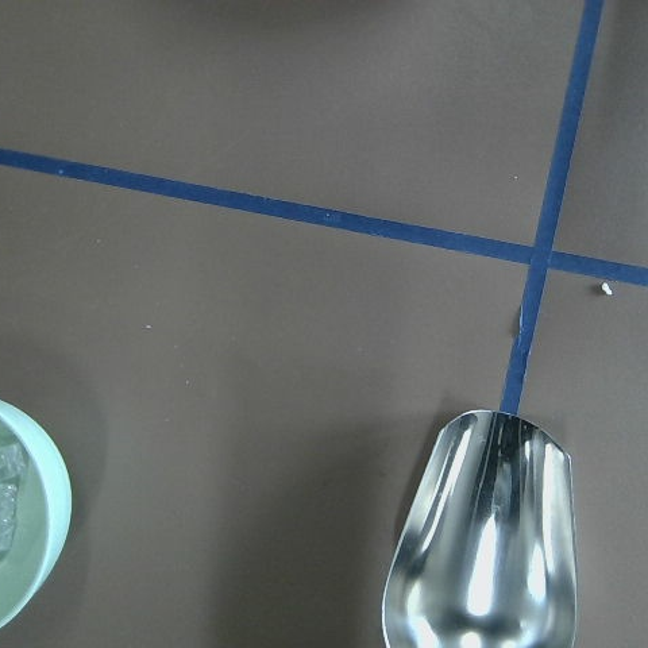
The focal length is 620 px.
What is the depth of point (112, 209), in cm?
37.1
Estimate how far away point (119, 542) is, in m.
0.369
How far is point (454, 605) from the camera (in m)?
0.324
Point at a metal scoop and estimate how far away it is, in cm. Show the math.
Position in the image: (481, 577)
Edges: (404, 529), (573, 529)
Size in pixels = 573 - 404 = 169 px
Physical size ≈ 8.9 cm
Distance from the camera = focal length · physical size / size in pixels = 620 · 8.9 / 169 = 32.7 cm
